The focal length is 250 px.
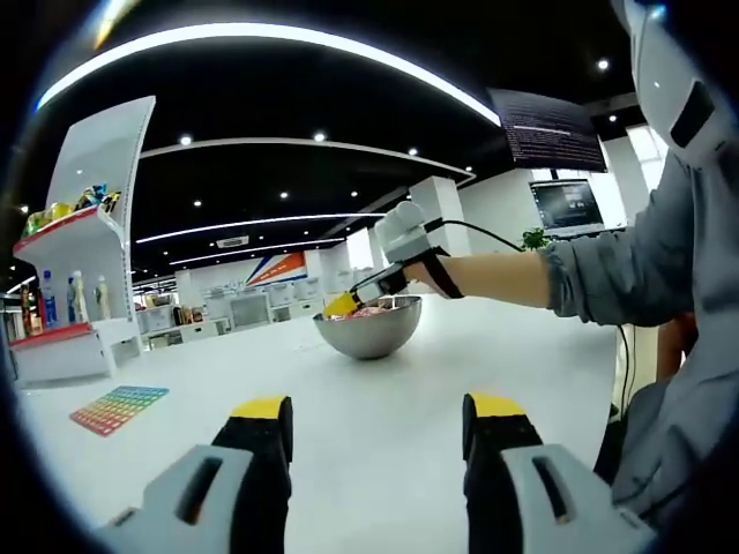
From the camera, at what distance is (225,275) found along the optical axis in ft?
17.990

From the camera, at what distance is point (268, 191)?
13.023 ft

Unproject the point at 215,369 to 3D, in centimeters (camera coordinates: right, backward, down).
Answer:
(-37.2, -44.0, 20.2)

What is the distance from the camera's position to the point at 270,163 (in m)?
3.165

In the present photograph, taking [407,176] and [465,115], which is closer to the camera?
[465,115]

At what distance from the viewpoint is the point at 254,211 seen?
4.624m

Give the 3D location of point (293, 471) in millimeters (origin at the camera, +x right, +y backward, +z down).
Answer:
(-71, -149, 159)

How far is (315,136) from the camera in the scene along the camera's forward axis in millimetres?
2538

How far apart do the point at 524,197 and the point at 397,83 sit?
3441 millimetres

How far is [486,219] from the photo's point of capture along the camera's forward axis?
193.35 inches

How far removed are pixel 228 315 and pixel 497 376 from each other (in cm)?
236.5

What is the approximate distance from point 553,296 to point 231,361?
0.659 metres

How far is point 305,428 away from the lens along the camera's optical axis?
218 millimetres

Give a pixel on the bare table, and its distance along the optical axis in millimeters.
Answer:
(462, 346), 387 millimeters

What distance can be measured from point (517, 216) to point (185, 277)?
840.4cm

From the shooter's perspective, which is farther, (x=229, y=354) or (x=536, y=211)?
(x=536, y=211)

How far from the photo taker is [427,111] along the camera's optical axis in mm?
2649

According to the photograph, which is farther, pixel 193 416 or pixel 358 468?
pixel 193 416
